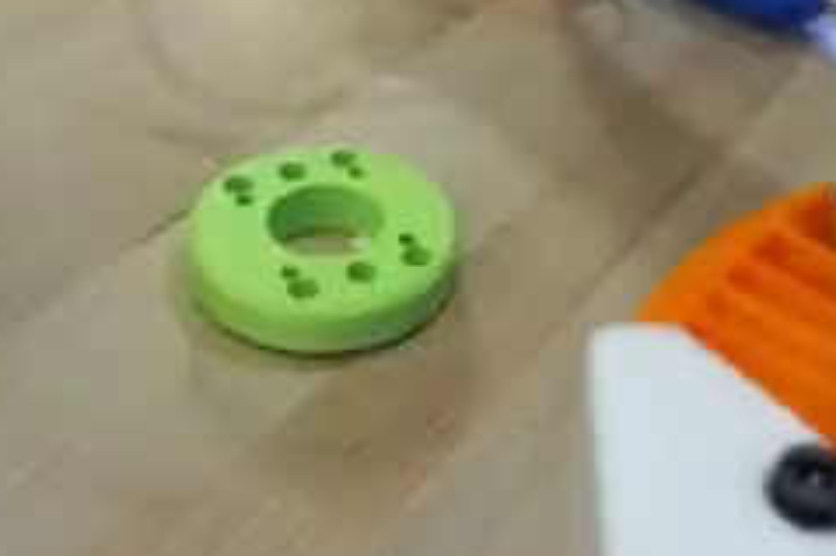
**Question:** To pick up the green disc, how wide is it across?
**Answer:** approx. 0.084 meters

